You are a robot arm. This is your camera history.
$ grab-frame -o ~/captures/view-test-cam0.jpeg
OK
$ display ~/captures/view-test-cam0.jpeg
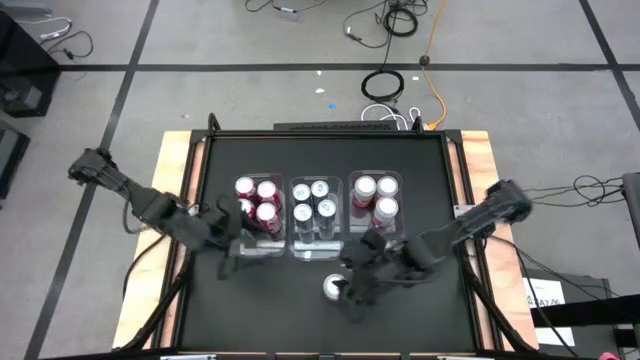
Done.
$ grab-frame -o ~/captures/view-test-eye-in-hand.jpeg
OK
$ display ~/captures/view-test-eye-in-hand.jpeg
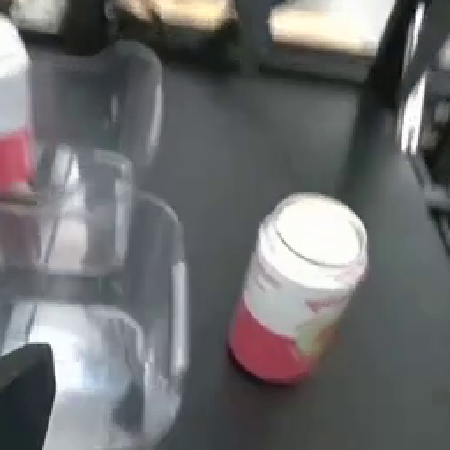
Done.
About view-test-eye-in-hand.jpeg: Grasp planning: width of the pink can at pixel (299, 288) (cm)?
6.1 centimeters
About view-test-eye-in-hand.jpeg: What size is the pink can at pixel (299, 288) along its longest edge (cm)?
13.1 centimeters
